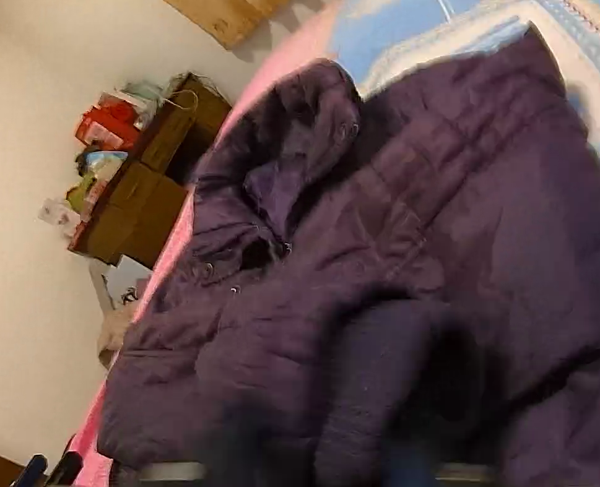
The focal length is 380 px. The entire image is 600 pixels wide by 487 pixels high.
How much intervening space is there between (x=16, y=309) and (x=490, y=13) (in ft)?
6.999

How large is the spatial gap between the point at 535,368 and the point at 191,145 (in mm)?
2286

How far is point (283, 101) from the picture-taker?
401mm

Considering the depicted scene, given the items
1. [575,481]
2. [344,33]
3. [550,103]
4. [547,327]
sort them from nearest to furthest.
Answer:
[575,481] → [547,327] → [550,103] → [344,33]

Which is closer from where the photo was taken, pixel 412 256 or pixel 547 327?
pixel 547 327

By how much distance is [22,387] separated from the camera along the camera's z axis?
142.9 centimetres

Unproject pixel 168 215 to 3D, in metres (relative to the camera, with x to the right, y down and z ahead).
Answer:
(-0.624, -0.148, 1.754)

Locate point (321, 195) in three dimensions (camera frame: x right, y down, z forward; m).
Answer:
(0.016, -0.037, 0.295)

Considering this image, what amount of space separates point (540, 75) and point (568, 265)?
0.428 feet

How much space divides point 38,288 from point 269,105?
1875mm

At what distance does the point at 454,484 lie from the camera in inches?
2.66

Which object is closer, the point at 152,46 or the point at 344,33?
the point at 344,33

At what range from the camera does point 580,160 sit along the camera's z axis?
137 millimetres

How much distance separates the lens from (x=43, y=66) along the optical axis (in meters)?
2.045

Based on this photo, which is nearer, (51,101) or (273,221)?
(273,221)

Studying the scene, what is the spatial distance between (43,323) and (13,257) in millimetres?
403

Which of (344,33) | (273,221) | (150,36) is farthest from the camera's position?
(150,36)

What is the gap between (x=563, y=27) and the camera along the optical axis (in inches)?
8.74

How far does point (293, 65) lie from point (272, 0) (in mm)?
1263

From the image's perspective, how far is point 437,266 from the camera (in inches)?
6.67

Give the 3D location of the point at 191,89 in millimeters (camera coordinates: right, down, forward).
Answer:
(-659, -956, 2138)

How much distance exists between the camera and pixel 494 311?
0.136 meters

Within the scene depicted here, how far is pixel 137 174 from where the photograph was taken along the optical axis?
5.610ft
